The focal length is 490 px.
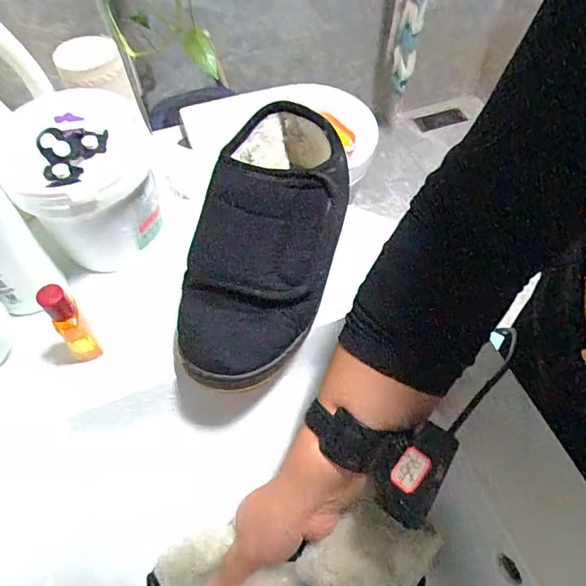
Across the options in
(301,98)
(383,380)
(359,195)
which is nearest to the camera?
(383,380)

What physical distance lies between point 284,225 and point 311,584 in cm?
29.1

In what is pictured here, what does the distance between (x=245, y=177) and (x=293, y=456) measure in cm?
22.7

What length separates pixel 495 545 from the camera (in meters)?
0.382

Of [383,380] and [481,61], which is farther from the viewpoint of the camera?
[481,61]

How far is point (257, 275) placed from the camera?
1.297ft

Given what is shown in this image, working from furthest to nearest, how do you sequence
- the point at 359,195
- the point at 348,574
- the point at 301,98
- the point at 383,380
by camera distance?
the point at 359,195 → the point at 301,98 → the point at 348,574 → the point at 383,380

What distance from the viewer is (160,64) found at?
3.901ft

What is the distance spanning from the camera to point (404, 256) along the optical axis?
375mm

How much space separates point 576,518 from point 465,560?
0.091m

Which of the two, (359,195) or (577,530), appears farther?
(359,195)

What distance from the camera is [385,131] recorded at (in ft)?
5.606

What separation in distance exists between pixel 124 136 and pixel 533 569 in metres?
1.023

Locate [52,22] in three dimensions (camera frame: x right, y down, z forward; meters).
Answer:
(-0.228, -0.257, 0.463)

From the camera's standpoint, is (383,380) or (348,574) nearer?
(383,380)

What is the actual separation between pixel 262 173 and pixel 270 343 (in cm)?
13.9

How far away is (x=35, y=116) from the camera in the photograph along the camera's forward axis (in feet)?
1.560

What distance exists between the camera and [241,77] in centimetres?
150.7

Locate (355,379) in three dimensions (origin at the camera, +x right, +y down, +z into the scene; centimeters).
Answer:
(4.5, 6.2, 34.7)

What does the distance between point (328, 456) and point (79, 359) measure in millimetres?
241

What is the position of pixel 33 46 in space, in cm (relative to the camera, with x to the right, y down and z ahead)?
(-25.6, -24.2, 47.9)

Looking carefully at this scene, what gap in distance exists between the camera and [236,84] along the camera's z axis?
4.989 ft

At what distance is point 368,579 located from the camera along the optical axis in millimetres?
388
